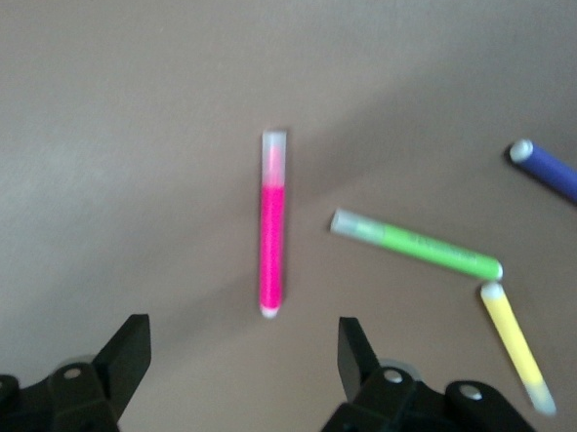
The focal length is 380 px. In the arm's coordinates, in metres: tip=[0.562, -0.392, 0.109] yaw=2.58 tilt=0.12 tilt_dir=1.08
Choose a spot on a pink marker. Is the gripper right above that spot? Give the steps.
Pink marker: pixel (272, 235)
Going straight down, the gripper lands at: (251, 254)
Error right in the picture ≈ 0.016 m
Error up in the picture ≈ 0.018 m
Picture right, in the arm's axes = (cos(yaw), sin(yaw)) = (cos(2.58), sin(2.58)) = (-0.846, 0.533)
Picture up, in the arm's axes = (-sin(yaw), cos(yaw)) = (-0.533, -0.846)
Move = error right · picture right + error up · picture up = 0.016 · (-0.846, 0.533) + 0.018 · (-0.533, -0.846) = (-0.023, -0.007) m
Target = tip + move = (0.562, -0.392) + (-0.023, -0.007) = (0.539, -0.399) m
Distance to move = √((-0.023)² + (-0.007)²) = 0.024 m
Lined up (within 0.02 m)? 0.024 ≥ 0.02, so no
